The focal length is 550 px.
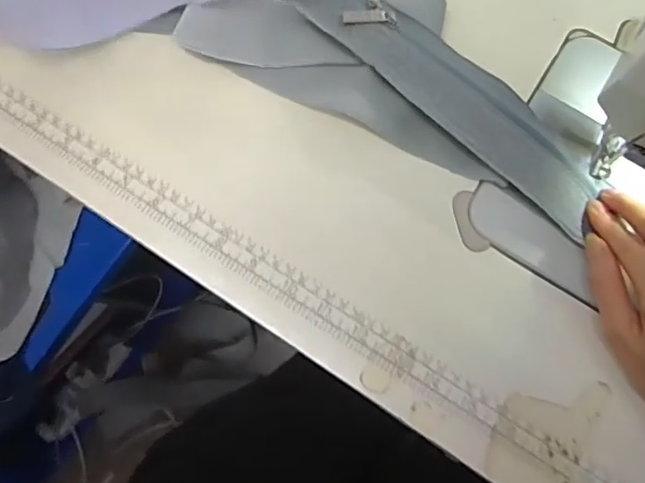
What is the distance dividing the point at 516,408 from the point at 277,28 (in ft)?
0.93

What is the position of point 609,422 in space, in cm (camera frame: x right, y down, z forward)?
(17.0, 10.6, 32.0)

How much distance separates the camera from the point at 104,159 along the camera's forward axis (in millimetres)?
377

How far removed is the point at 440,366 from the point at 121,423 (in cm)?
91.0

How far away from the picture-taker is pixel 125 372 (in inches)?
42.94

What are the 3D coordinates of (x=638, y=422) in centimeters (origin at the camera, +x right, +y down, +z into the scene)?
(18.7, 10.7, 31.9)

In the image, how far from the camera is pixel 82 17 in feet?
1.29

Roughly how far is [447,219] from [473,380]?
0.329ft

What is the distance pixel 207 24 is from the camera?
364mm

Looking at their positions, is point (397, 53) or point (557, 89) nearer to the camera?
point (397, 53)

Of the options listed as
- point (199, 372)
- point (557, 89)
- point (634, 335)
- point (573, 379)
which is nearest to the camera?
point (634, 335)

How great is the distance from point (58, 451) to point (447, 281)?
960 mm

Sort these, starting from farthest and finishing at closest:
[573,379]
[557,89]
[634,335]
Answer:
[557,89] > [573,379] > [634,335]

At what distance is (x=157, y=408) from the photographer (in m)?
1.10

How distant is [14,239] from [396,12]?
475 mm

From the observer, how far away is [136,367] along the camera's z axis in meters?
1.09

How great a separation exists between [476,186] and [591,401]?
0.15 m

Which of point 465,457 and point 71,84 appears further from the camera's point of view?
point 71,84

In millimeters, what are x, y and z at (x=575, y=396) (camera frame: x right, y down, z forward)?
(152, 92, 325)

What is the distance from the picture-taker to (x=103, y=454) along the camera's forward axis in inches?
42.76

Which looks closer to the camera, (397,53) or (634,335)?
(634,335)

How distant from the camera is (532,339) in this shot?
33.2 centimetres

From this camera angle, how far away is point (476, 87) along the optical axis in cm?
34.1
